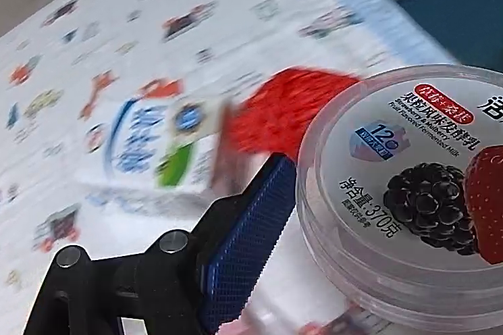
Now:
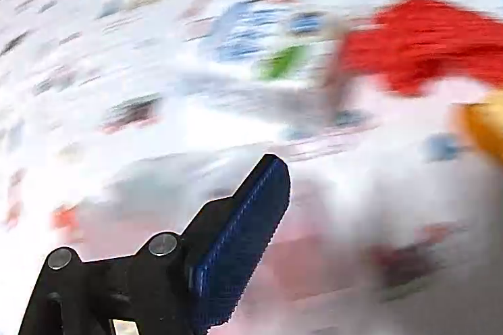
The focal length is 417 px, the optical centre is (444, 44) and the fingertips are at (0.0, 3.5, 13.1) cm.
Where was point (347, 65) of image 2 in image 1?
[234, 152]
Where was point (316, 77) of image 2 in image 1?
[204, 178]
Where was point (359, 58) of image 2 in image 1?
[246, 143]
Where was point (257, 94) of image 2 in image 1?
[161, 199]
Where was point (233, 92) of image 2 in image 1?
[140, 200]
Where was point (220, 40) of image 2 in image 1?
[116, 148]
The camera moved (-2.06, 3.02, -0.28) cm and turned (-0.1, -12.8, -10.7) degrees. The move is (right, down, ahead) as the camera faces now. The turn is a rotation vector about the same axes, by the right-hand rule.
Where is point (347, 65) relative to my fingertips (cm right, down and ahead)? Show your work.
In image 1: (234, 152)
Lens distortion: too large to triangulate
Estimated depth ≈ 23.1 cm
Right of the camera = (x − centre x) × depth / focal length = (347 − 444) × 23.1 / 417 = -5.4 cm
Down from the camera = (y − centre y) × depth / focal length = (65 − 44) × 23.1 / 417 = 1.2 cm
From the fingertips = (right, down, depth) − fingertips = (-5.4, 1.2, 23.1) − (0.0, 3.5, 13.1) = (-5.4, -2.3, 10.0) cm
Would the fingertips close on that exact spot? no
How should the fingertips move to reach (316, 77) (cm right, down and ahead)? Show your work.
In image 1: (204, 178)
Lens distortion: too large to triangulate
Estimated depth ≈ 20.7 cm
Right of the camera ≈ -6.6 cm
Down from the camera ≈ 1.7 cm
From the fingertips = (right, down, depth) − fingertips = (-6.6, 1.7, 20.7) − (0.0, 3.5, 13.1) = (-6.6, -1.8, 7.6) cm
Would the fingertips close on that exact spot? no
